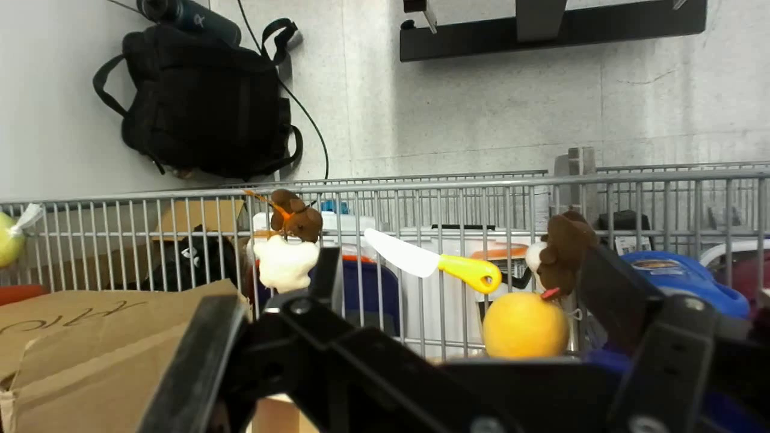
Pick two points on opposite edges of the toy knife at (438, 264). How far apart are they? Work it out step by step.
Actual size ≈ 12.3 cm
Endpoints: (372, 246), (500, 282)
Apparent size = √((500 − 372)² + (282 − 246)²) = 133 px
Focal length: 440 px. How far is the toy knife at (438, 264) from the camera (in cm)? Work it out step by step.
Distance from the camera = focal length × actual size / apparent size = 440 × 12.3 / 133 = 40.7 cm
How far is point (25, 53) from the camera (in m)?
0.770
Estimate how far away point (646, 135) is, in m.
0.982
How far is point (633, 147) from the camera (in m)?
0.991
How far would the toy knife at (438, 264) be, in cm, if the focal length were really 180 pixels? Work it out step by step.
Distance from the camera = focal length × actual size / apparent size = 180 × 12.3 / 133 = 16.6 cm
